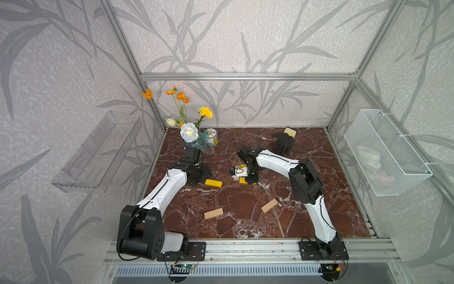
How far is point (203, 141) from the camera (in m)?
1.021
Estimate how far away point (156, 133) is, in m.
1.203
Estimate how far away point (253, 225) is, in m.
0.823
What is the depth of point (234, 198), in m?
0.908
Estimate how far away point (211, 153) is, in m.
1.093
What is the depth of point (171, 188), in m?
0.524
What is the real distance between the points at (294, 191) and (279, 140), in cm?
59.5
